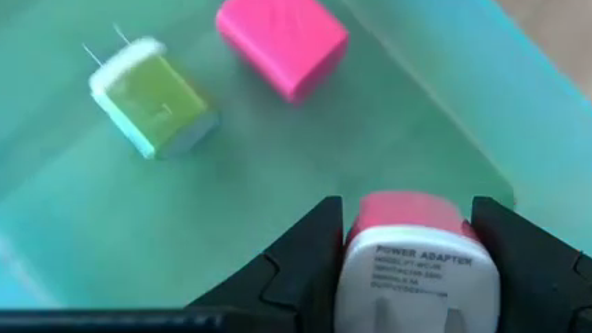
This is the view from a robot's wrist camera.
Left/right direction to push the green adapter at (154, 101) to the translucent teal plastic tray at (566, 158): right.
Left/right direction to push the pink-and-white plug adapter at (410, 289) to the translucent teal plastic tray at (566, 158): right.
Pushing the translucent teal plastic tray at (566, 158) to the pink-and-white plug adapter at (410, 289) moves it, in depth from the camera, closer
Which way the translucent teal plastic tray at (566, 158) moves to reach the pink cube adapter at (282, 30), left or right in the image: left.
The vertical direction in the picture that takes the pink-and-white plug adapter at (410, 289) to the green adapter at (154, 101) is up.
